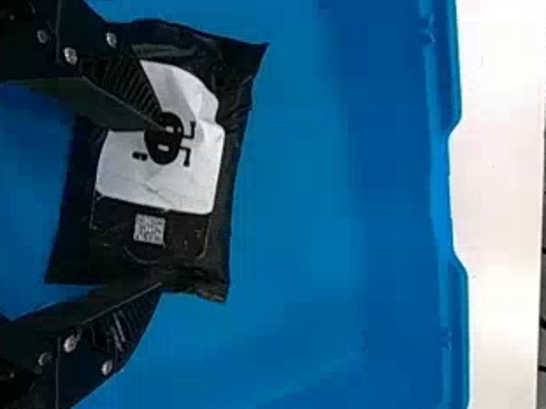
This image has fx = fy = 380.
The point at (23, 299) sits 195 mm from the camera.
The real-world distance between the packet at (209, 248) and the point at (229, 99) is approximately 78 mm.
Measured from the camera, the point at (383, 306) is 273 mm away.
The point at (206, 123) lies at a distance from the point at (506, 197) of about 287 mm.
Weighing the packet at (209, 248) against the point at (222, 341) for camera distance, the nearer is the packet at (209, 248).
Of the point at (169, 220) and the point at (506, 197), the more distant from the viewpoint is the point at (506, 197).
